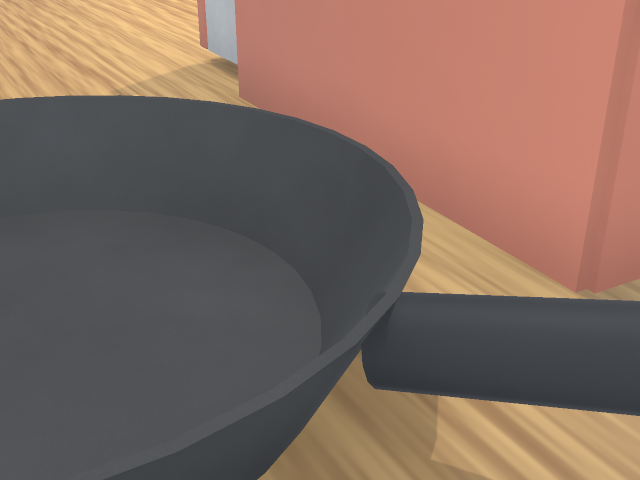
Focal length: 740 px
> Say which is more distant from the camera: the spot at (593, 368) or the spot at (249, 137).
the spot at (249, 137)
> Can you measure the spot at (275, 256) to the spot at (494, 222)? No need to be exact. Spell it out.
three inches
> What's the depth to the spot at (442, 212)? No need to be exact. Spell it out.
twelve inches
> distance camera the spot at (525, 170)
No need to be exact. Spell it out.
ten inches
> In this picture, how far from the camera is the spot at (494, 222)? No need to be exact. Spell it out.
eleven inches
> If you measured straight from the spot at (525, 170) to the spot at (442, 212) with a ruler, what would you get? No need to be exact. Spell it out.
two inches
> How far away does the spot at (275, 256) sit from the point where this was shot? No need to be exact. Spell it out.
ten inches
